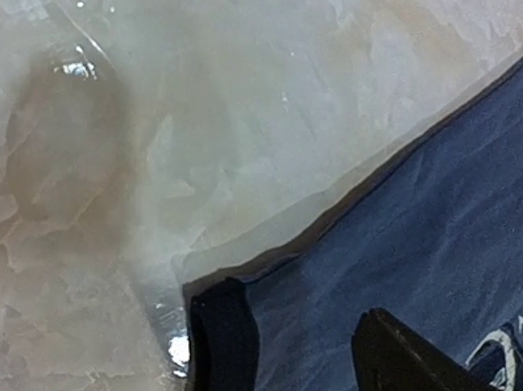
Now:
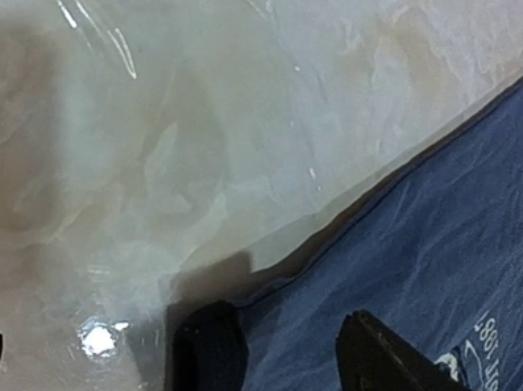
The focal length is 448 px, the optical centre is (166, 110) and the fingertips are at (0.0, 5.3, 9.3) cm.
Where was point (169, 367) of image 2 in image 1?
[191, 343]
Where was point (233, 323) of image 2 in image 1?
[240, 297]
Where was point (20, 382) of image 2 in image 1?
[51, 359]
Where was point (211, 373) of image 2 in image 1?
[224, 346]
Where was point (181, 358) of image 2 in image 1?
[196, 333]
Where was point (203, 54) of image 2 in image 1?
[190, 51]
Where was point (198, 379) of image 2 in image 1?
[212, 352]
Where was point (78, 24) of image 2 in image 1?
[73, 38]
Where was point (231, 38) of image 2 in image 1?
[216, 34]
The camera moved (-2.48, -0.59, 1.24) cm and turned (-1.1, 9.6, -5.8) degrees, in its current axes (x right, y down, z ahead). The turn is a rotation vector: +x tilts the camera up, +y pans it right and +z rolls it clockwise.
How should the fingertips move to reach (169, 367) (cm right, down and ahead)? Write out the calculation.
Match in image 1: (191, 343)
Lens distortion: noticeable, but triangulation still works here
Corrected for the turn = (191, 343) rotated by (1.1, -9.6, 5.8) degrees = (93, 332)
Disparity in x = 93 - 169 = -76 px
Pixels from centre = 93 - 166 = -73 px
Depth = (focal length * move right - pixels from centre * move ahead) / disparity = (448 * (-2.48) - (-73) * 1.24) / (-76) = (-1111.04 - (-90.52)) / (-76) = -1020.52 / (-76) = 13.4 cm
Right of the camera ≈ 0.1 cm
Down from the camera ≈ 8.7 cm
Offset = (right, down, depth) - fingertips = (0.1, 8.7, 13.4) - (0.0, 5.3, 9.3) = (0.1, 3.4, 4.1) cm
If I closed now, would that point be between the fingertips? no
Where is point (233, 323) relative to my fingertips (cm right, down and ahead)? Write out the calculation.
Match in image 1: (240, 297)
Lens distortion: noticeable, but triangulation still works here
Corrected for the turn = (240, 297) rotated by (1.1, -9.6, 5.8) degrees = (146, 288)
Disparity in x = 146 - 233 = -87 px
Pixels from centre = 146 - 166 = -20 px
Depth = (focal length * move right - pixels from centre * move ahead) / disparity = (448 * (-2.48) - (-20) * 1.24) / (-87) = (-1111.04 - (-24.8)) / (-87) = -1086.24 / (-87) = 12.5 cm
Right of the camera ≈ 2.0 cm
Down from the camera ≈ 6.5 cm
Offset = (right, down, depth) - fingertips = (2.0, 6.5, 12.5) - (0.0, 5.3, 9.3) = (2.0, 1.2, 3.2) cm
If I closed now, would that point be between the fingertips? no
